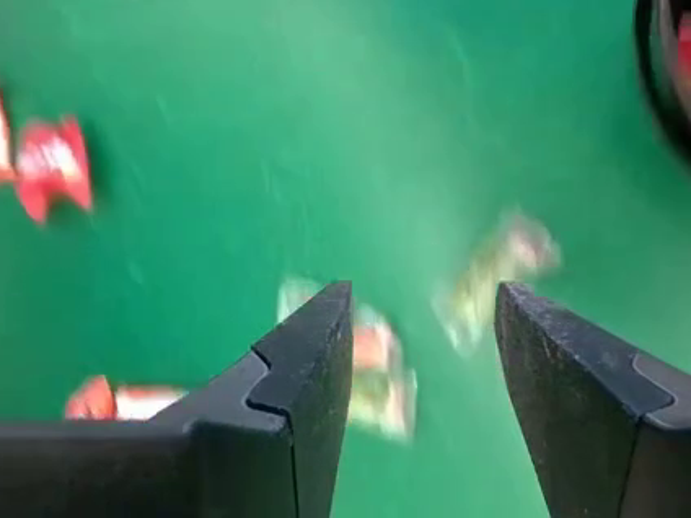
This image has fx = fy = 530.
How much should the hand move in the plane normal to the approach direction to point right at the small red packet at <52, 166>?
left by 24.2 centimetres, down by 3.7 centimetres
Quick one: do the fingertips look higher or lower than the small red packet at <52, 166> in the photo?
lower
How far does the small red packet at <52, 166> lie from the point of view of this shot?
36.3 centimetres
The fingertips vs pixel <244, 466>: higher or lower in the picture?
higher
